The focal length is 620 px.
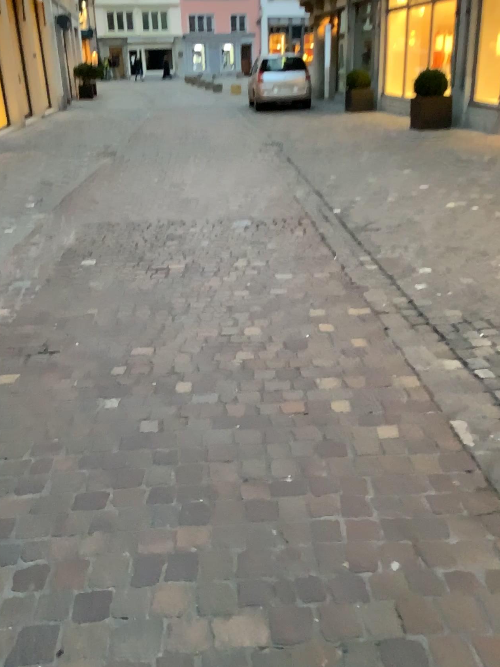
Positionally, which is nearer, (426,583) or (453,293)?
(426,583)

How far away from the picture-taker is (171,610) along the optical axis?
160 cm

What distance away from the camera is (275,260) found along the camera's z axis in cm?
450

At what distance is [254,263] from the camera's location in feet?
14.6

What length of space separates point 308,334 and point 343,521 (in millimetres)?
1455

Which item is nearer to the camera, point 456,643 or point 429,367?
point 456,643

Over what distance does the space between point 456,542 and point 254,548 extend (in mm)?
575

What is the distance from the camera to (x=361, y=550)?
5.81 feet

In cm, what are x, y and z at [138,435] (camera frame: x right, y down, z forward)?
(-42, 38, 238)

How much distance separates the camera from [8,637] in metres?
1.55

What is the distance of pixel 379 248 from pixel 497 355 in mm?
1967

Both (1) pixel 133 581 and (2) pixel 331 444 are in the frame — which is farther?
(2) pixel 331 444

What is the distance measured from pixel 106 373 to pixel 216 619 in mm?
1524

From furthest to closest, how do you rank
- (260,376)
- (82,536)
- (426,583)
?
(260,376) > (82,536) > (426,583)

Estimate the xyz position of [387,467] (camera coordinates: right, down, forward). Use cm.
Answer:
(47, 46, 215)

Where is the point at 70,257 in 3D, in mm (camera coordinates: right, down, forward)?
(-1360, -578, 4748)

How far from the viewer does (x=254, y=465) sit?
2182 mm

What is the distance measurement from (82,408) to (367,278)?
2.19 m

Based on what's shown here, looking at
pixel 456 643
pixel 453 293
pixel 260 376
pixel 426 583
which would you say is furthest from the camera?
pixel 453 293

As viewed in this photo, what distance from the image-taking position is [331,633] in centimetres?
152

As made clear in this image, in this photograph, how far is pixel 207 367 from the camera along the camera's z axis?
290cm

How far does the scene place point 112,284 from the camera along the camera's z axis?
13.5ft

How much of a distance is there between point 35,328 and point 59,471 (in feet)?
4.82
